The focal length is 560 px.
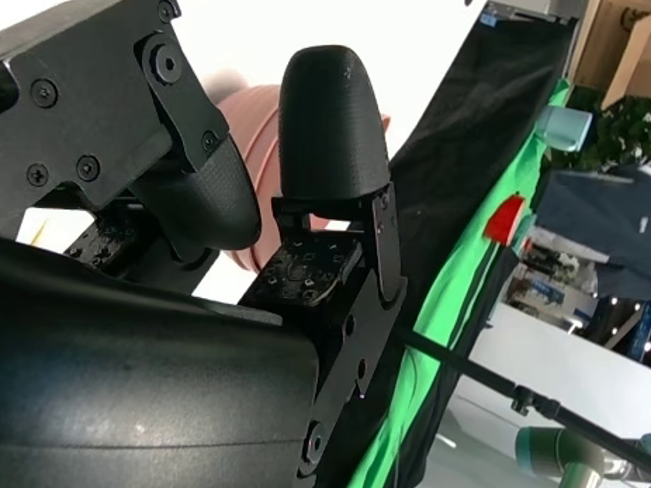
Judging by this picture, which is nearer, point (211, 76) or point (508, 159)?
point (211, 76)

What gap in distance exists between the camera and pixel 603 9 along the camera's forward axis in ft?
4.924

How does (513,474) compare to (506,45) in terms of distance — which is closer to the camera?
(506,45)

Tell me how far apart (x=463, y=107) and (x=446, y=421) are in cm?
151.0

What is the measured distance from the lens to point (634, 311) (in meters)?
4.404

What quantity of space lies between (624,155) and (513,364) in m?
1.477

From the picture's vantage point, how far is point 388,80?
588 mm

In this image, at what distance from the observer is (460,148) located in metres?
0.908

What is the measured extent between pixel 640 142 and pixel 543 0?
63.00 inches

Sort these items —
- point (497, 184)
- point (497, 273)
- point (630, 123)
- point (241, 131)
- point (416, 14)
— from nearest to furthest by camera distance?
point (241, 131), point (416, 14), point (497, 184), point (497, 273), point (630, 123)

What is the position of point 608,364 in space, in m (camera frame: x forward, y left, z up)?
(1.936, -0.985, -0.420)

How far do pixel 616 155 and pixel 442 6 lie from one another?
2.593 metres

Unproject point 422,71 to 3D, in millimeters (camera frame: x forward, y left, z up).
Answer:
(655, -117, 208)

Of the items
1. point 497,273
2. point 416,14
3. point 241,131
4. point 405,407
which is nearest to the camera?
point 241,131

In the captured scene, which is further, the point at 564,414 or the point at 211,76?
the point at 564,414

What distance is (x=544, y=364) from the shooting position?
6.550 ft

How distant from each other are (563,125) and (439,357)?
451mm

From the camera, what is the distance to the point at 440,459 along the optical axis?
208.8cm

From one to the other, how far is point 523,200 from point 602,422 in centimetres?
133.6

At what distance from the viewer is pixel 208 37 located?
31.3 centimetres

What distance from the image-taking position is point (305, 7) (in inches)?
15.43

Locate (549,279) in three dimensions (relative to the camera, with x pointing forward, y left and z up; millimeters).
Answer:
(4278, -1726, -269)

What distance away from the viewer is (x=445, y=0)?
24.74 inches
